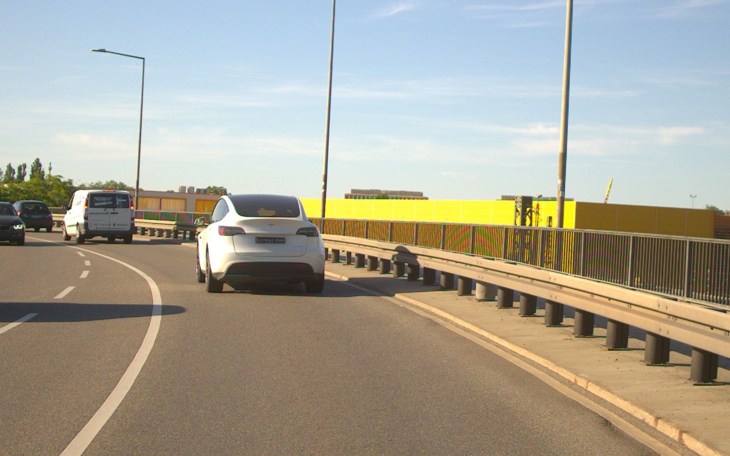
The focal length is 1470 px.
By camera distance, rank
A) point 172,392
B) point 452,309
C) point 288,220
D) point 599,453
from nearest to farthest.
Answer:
1. point 599,453
2. point 172,392
3. point 452,309
4. point 288,220

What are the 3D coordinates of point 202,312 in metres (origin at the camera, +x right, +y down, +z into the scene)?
(-2.08, 1.08, 18.79)

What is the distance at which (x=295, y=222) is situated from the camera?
74.6 ft

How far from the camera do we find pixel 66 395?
10.9 m

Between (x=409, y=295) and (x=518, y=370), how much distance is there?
9377mm

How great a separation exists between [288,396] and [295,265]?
11821 millimetres

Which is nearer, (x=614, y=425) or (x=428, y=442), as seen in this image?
(x=428, y=442)

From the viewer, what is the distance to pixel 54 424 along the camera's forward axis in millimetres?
9639

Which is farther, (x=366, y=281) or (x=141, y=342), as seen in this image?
(x=366, y=281)

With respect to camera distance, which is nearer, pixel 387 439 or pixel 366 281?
pixel 387 439

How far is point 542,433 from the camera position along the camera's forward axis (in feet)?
31.7

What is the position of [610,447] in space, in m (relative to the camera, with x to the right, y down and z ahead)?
(1.51, 1.34, 9.04)

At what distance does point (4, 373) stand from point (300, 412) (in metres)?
3.35

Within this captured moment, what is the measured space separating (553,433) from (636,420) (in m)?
0.82

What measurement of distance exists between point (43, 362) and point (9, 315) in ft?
16.2

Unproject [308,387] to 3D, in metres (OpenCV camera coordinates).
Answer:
(-0.45, 1.26, 11.71)

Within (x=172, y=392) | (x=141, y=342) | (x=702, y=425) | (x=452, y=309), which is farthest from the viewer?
(x=452, y=309)

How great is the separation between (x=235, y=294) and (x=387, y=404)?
11.8 meters

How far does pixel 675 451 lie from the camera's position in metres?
8.94

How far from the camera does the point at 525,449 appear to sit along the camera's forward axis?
8976 mm

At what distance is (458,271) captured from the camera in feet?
76.7

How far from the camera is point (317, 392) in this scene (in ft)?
37.3

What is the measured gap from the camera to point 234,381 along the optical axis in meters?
12.1
